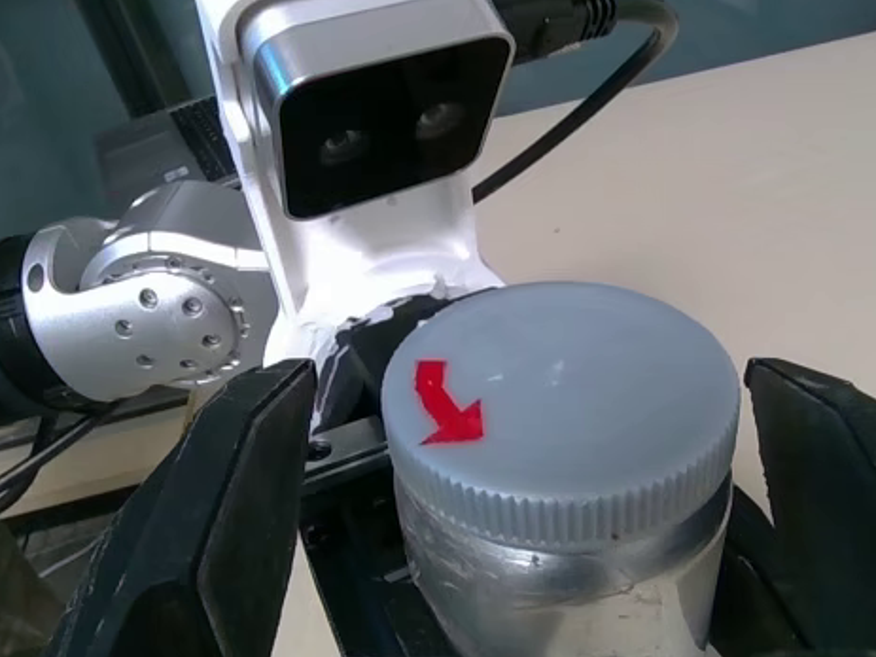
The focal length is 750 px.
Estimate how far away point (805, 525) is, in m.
0.107
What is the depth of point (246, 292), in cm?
23.8
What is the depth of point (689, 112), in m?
0.625
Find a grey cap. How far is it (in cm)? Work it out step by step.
Position in the image: (560, 413)
Edge pixels: (383, 416), (736, 416)
Apparent size = 736 − 383 = 353 px
Physical size ≈ 4.8 cm
Distance from the camera = focal length × physical size ÷ apparent size = 750 × 4.8 ÷ 353 = 10.2 cm
